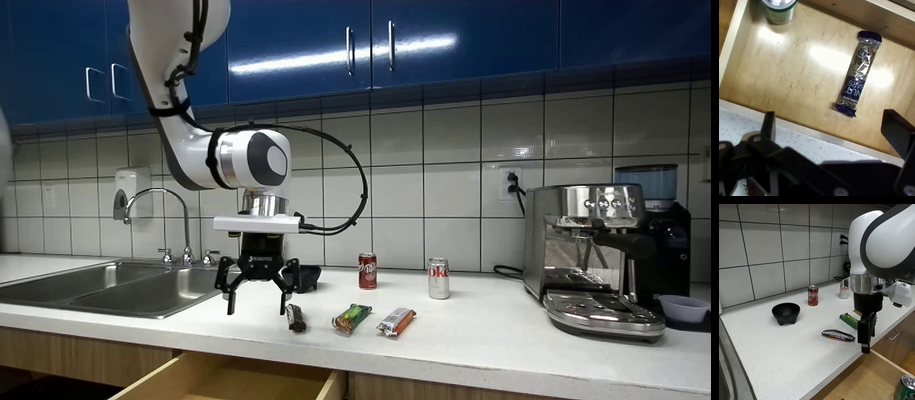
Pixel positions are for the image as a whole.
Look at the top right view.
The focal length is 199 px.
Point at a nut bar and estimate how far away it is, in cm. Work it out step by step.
Location: (858, 76)
Edge pixels: (843, 114), (872, 31)
Size in pixels = √((872 - 843)² + (114 - 31)²) = 88 px
Actual size ≈ 16.1 cm
Depth = focal length × actual size / size in pixels = 199 × 16.1 / 88 = 36.4 cm
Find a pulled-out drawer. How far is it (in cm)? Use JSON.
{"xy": [790, 89], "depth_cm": 37.8}
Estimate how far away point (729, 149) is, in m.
0.105
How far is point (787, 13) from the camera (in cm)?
27.9
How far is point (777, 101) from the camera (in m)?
0.380
